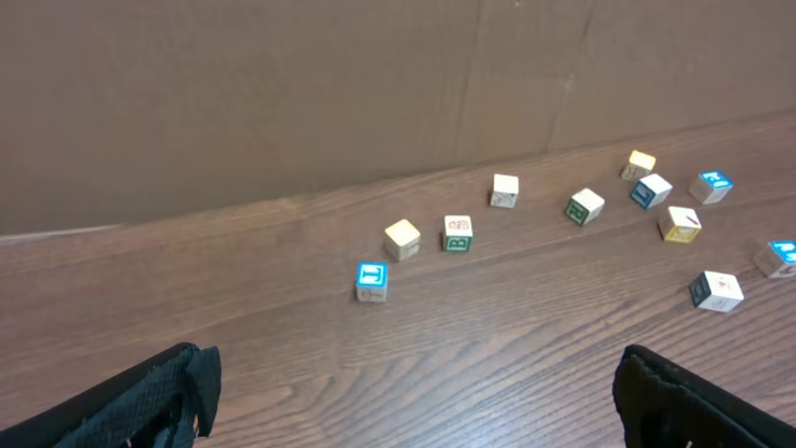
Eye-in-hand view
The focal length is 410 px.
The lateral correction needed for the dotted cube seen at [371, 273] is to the left.
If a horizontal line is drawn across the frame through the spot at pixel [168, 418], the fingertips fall above it.
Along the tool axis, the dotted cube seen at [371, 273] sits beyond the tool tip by 0.29 meters.
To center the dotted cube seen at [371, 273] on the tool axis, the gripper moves 0.03 meters left and 0.16 meters down.
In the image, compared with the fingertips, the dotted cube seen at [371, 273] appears higher.
